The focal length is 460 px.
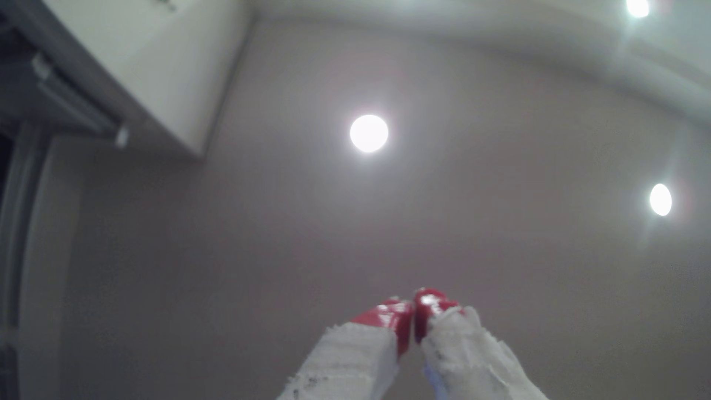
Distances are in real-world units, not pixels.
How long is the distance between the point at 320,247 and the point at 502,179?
1.169 feet

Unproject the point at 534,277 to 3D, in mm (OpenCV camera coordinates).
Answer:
(295, 126, 792)

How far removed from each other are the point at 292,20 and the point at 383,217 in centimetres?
46.5

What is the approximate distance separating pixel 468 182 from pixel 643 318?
0.486 meters

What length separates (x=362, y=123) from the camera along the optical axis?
0.844 meters

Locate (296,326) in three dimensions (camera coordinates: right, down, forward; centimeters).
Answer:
(-13.5, 20.7, 77.7)

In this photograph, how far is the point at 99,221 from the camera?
81.8 centimetres

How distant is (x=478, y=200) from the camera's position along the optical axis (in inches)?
32.18

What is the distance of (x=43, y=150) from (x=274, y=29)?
0.589 metres

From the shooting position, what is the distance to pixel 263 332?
77.5 cm

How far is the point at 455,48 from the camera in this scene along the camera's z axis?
0.875 metres

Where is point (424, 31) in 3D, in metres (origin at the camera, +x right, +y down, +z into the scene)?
(0.103, -0.361, 0.863)

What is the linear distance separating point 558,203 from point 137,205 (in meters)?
0.837

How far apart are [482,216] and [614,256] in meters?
0.299

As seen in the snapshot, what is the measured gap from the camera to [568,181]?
2.713 feet

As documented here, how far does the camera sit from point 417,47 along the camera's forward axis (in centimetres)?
87.4

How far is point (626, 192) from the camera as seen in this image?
0.827 m

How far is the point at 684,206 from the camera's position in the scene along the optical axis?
828 mm
